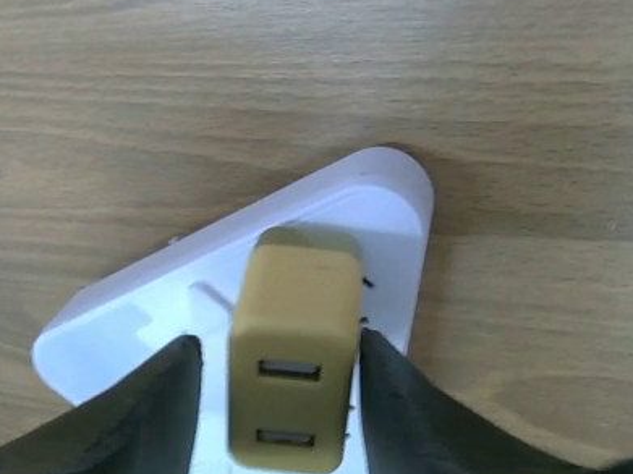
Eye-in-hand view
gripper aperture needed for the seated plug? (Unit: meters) 0.026m.
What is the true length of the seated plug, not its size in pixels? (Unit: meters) 0.053m.
